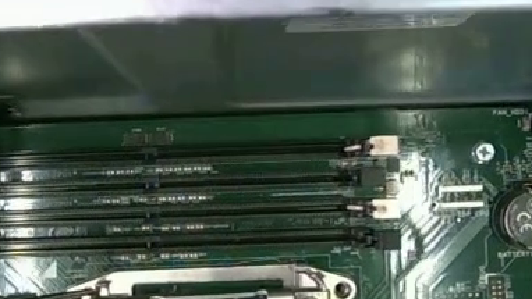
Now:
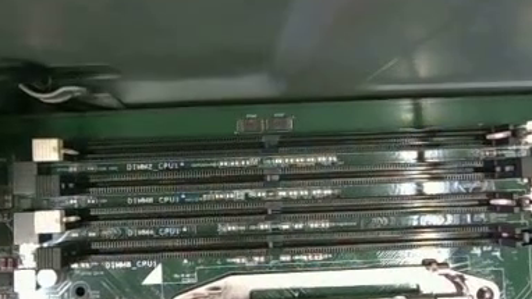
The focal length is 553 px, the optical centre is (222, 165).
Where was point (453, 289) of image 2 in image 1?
[312, 285]
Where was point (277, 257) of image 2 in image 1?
[158, 255]
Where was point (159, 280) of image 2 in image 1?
[54, 275]
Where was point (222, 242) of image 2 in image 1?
[108, 242]
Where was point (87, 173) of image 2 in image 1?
out of view
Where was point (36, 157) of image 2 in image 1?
out of view
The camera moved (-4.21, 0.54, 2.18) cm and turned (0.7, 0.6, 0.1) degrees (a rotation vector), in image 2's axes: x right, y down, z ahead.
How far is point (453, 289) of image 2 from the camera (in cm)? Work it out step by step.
Same point in image 1: (312, 285)
Lens distortion: small
Without the rotation = (312, 285) rotated by (-0.7, -0.6, -0.1) degrees = (307, 292)
Disparity in x = 307 − 453 = -146 px
Pixels from centre = 307 − 222 = 85 px
Depth = (focal length × move right − pixels from centre × move ahead) ÷ disparity = (553 × (-4.21) − 85 × 2.18) ÷ (-146) = (-2328.13 − 185.3) ÷ (-146) = -2513.43 ÷ (-146) = 17.2 cm
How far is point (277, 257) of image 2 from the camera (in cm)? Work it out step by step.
Same point in image 1: (158, 255)
Lens distortion: small
Without the rotation = (158, 255) rotated by (-0.7, -0.6, -0.1) degrees = (152, 262)
Disparity in x = 152 − 277 = -125 px
Pixels from centre = 152 − 222 = -70 px
Depth = (focal length × move right − pixels from centre × move ahead) ÷ disparity = (553 × (-4.21) − (-70) × 2.18) ÷ (-125) = (-2328.13 − (-152.6)) ÷ (-125) = -2175.53 ÷ (-125) = 17.4 cm
